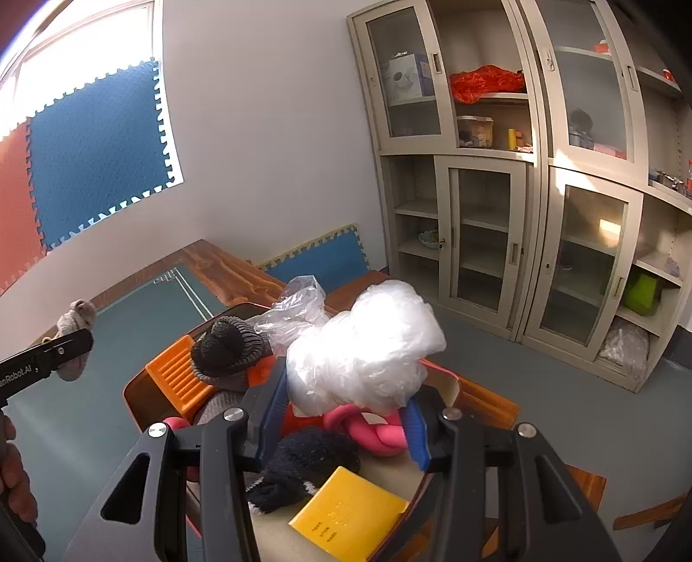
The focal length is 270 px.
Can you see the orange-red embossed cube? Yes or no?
no

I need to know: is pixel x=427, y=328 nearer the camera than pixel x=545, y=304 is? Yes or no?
yes

